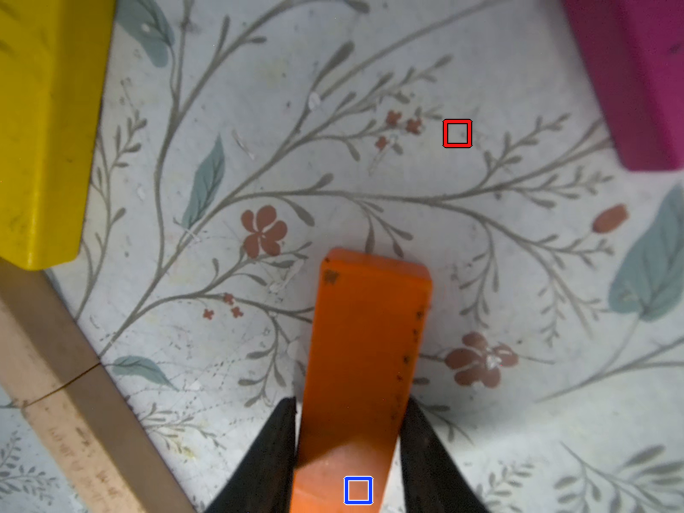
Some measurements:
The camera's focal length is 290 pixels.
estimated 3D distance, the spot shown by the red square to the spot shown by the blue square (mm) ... 102
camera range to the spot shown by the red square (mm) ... 74
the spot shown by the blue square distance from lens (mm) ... 90
